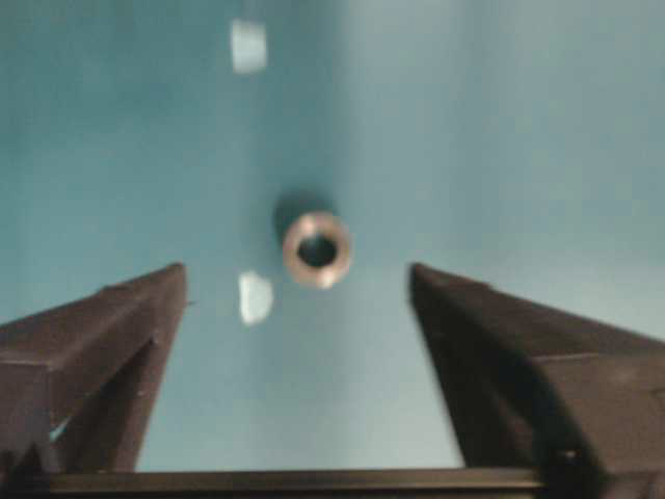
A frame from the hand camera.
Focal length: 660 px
- Depth of point [494, 52] from the viewer? No need to be exact.
- 231 millimeters.
- Depth of point [229, 356] from the viewer? No need to be exact.
- 238 millimeters.
- Depth of point [170, 261] from the viewer? No need to be exact.
- 233 millimeters.
- Depth of point [310, 131] from the viewer? No need to be exact.
- 229 millimeters.
- Depth of point [88, 424] from the viewer? No need to be exact.
- 115 millimeters.
- Depth of point [579, 82] from the viewer? No need to be exact.
- 233 millimeters.
- In this picture, how far from the camera is point [386, 58]? No need to be exact.
- 229 millimeters.
